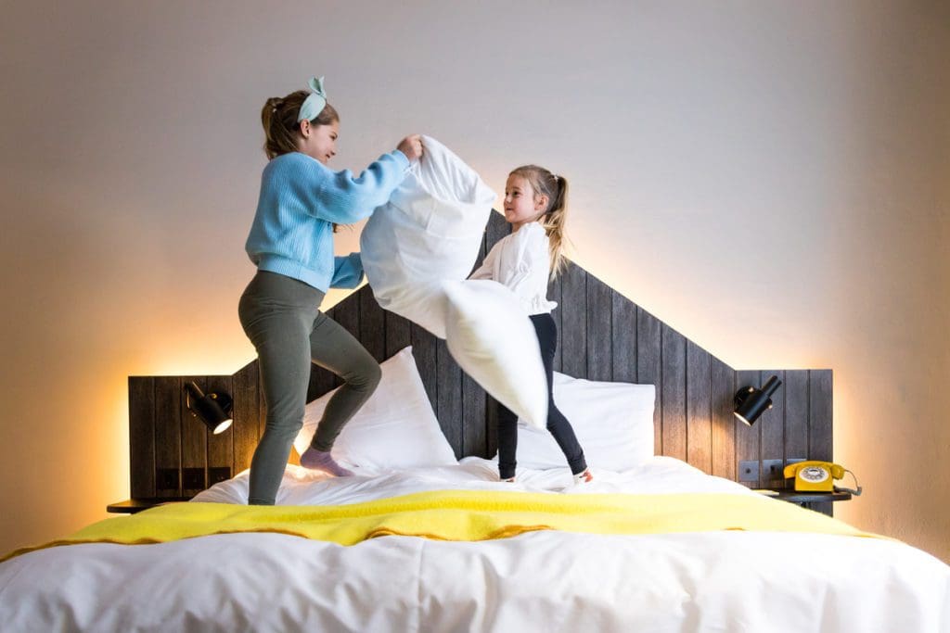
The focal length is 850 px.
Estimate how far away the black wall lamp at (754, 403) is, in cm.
308.8
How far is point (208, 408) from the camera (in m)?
3.025
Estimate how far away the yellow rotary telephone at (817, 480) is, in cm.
305.1
